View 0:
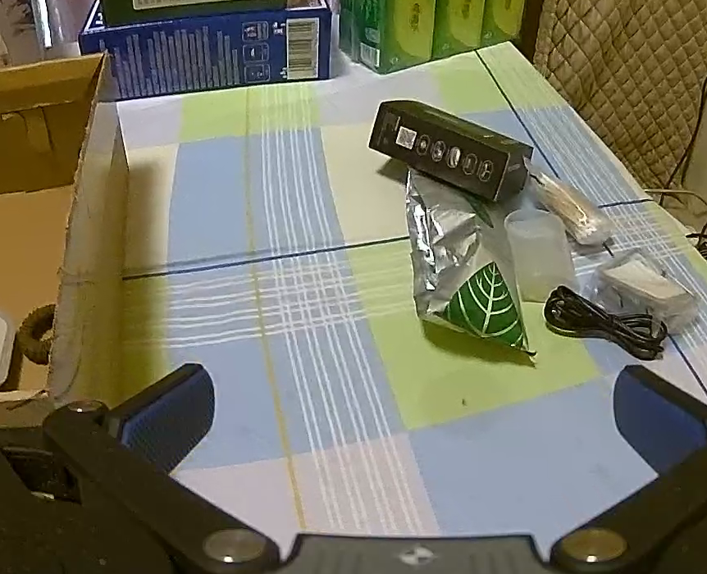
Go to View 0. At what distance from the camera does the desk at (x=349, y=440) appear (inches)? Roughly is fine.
Approximately 15 inches.
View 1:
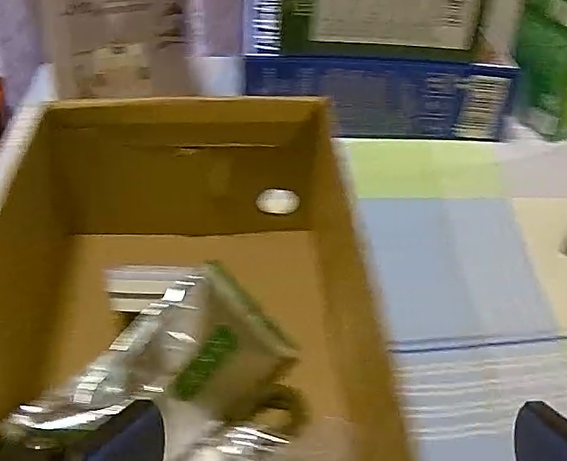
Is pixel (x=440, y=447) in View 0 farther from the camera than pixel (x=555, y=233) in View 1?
No.
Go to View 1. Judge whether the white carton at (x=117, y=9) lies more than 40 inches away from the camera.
No.
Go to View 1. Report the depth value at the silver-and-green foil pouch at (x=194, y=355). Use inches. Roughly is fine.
Approximately 15 inches.
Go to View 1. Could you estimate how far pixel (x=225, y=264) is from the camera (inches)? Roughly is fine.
Approximately 20 inches.
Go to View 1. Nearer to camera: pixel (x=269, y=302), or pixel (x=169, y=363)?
Pixel (x=169, y=363).
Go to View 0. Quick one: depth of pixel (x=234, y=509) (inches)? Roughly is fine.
Approximately 14 inches.
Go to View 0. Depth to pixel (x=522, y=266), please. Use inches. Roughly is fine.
Approximately 18 inches.
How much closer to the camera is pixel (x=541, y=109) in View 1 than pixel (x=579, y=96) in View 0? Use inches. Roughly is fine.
9 inches.
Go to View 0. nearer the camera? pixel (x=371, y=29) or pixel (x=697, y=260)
Pixel (x=697, y=260).
